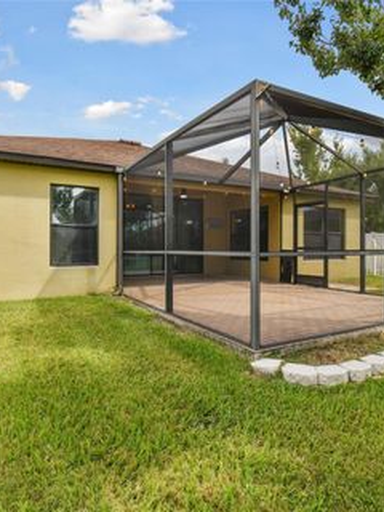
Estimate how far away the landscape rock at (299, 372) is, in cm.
312.7
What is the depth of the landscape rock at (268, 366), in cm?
330.5
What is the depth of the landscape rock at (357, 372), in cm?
323.4
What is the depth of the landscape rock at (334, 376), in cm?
310.5
